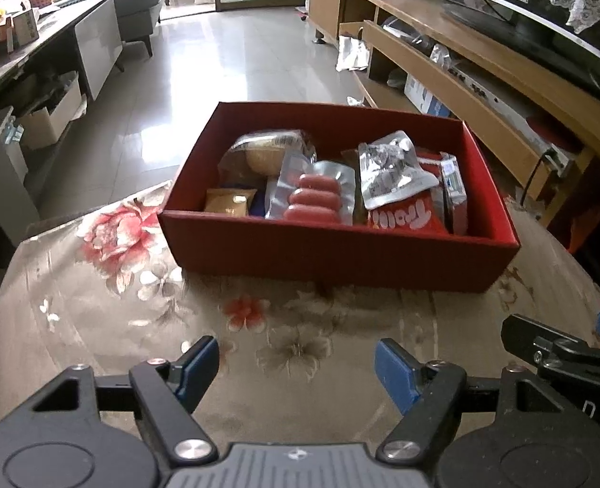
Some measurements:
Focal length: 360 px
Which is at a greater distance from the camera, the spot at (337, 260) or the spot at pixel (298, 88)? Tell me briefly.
The spot at pixel (298, 88) is deeper.
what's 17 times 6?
17 times 6 is 102.
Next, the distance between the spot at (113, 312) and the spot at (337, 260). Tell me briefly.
That's roughly 0.193 m.
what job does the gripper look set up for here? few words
picking or packing packaged food
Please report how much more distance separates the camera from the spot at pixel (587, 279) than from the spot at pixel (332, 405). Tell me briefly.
0.074 m more distance.
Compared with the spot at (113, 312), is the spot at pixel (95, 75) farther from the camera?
yes
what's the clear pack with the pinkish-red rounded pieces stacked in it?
It looks like a vacuum-sealed pack of sausages.
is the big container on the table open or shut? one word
Open
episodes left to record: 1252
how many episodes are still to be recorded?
1252 episodes
